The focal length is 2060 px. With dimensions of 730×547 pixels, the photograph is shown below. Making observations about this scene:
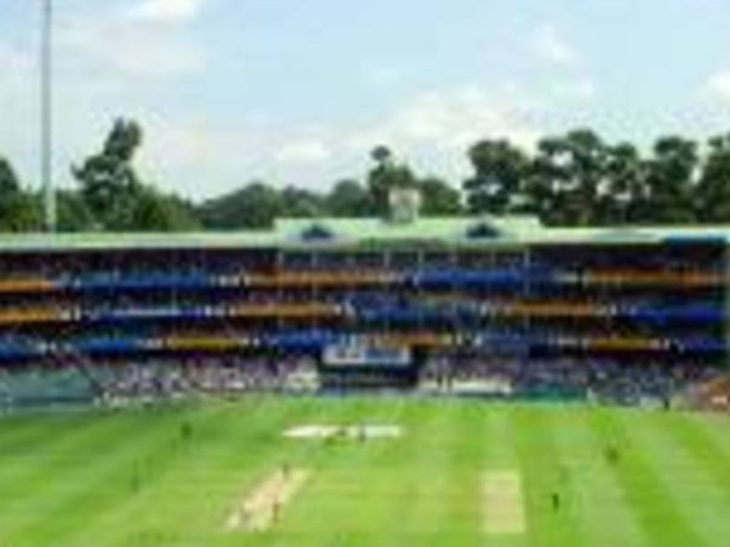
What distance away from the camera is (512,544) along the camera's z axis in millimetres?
73823

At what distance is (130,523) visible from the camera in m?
79.5

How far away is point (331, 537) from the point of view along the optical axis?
75874 mm

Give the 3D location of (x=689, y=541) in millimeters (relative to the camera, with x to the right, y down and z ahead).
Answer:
(11704, 9652, 74709)

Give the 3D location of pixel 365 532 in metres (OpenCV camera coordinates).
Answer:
(0.02, 9.64, 76.96)

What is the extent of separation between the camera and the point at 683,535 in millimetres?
75896

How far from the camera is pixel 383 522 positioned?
3119 inches

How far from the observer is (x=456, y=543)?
74094 mm

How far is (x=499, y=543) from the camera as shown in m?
74.1

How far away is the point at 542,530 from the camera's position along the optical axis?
7717 centimetres

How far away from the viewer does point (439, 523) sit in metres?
78.5
